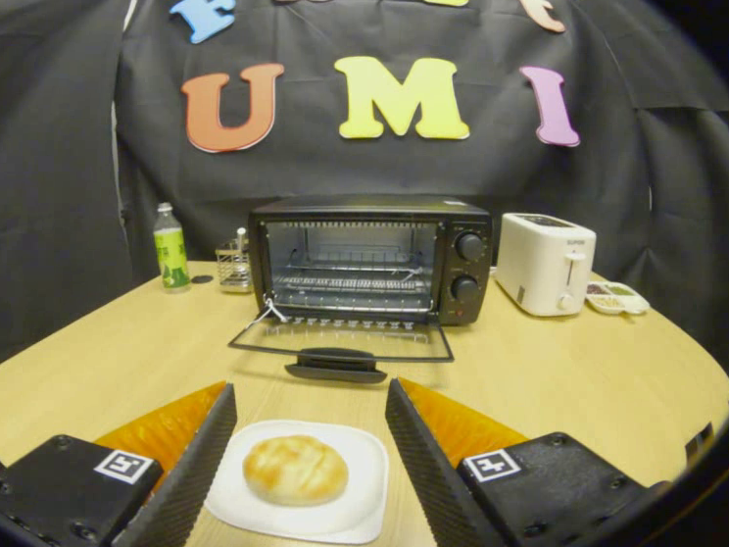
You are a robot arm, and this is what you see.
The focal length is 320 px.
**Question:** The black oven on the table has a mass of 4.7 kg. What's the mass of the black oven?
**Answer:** The black oven's mass is 4.7 kg.

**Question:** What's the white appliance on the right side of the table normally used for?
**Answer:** It's used for toasting slices of bread.

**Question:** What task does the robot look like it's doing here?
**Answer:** Putting bread in the toaster oven

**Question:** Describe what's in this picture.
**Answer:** A two-fingered gripper faces a table with a bread bun on a white plate, an open black oven, a white toaster and a bottle, with colorful letters on a dark cloth behind.

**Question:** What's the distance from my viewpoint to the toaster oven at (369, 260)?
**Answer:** ~64.7 cm

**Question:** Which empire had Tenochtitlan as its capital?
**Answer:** The Aztec Empire

